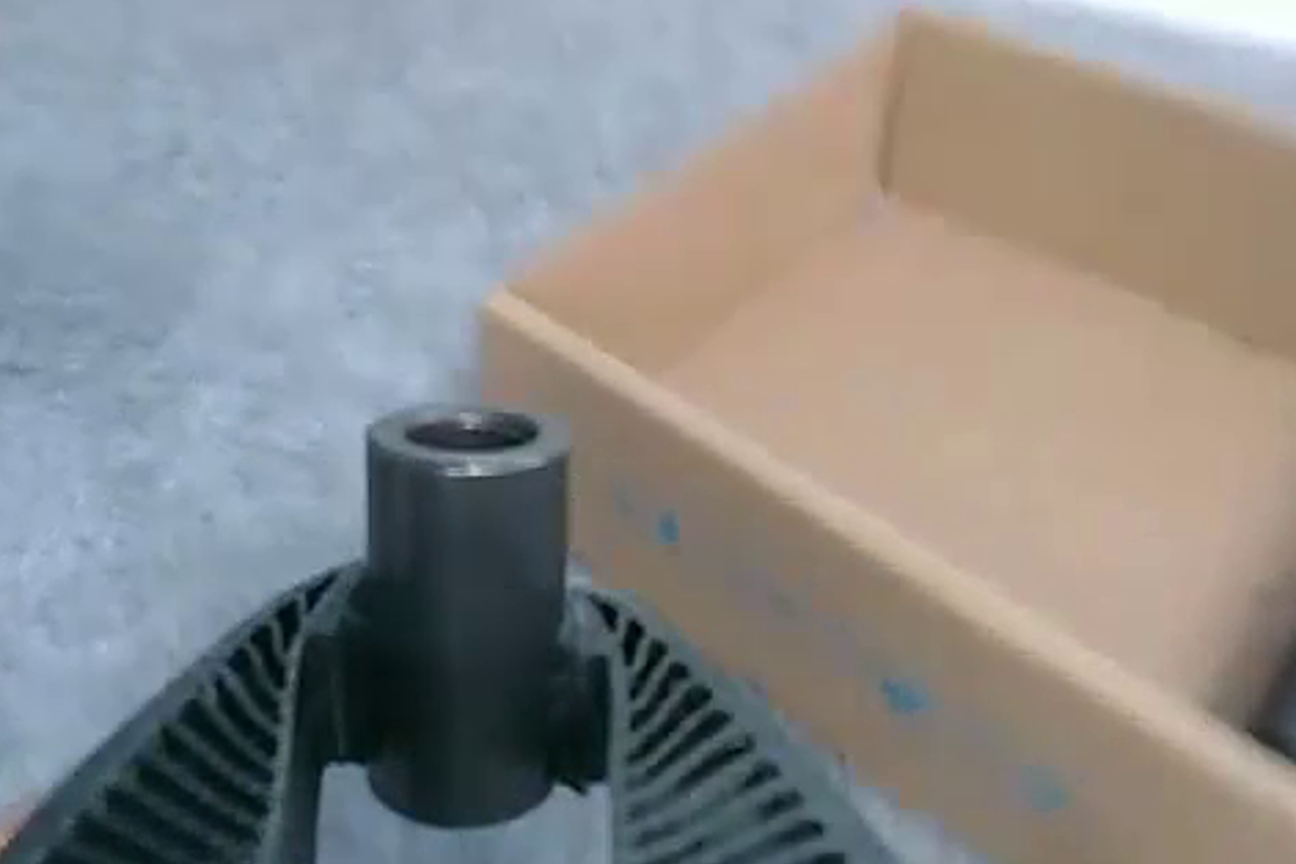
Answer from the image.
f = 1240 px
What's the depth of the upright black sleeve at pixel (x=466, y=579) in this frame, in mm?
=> The upright black sleeve at pixel (x=466, y=579) sits about 105 mm away.
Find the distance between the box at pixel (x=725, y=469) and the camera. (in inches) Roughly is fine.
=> 8 in from the camera.
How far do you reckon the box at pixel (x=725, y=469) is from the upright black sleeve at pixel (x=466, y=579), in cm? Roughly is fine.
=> That's roughly 9 cm.
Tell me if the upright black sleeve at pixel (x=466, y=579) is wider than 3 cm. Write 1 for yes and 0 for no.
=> 0
